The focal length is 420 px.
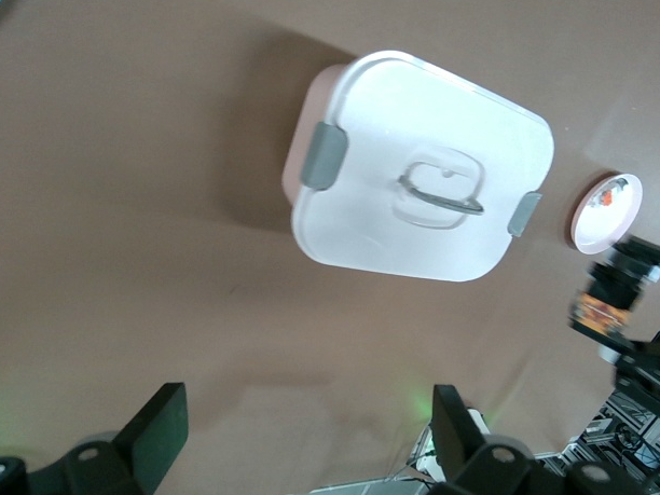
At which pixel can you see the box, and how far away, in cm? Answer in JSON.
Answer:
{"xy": [418, 244], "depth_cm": 52.1}

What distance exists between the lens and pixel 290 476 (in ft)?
2.939

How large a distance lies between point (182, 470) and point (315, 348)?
336mm

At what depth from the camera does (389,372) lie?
33.98 inches

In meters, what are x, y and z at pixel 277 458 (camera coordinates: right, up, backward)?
(-0.107, -0.433, -0.853)

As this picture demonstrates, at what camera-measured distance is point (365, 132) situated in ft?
1.384

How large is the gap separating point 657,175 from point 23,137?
114.7 centimetres

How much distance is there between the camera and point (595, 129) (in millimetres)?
765

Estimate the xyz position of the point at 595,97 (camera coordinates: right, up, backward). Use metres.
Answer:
(0.470, 0.265, -0.727)

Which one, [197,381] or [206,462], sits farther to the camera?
[206,462]

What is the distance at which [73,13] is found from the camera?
0.416 m

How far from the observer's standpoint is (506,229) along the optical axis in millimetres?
566

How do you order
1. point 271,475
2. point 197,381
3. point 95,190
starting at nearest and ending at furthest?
point 95,190
point 197,381
point 271,475

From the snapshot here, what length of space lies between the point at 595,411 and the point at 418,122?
1409 mm

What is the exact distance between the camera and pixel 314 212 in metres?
0.441

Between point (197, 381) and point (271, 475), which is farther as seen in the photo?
point (271, 475)

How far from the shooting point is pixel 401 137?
1.446 ft

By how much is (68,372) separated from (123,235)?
0.227m

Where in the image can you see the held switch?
(600, 314)
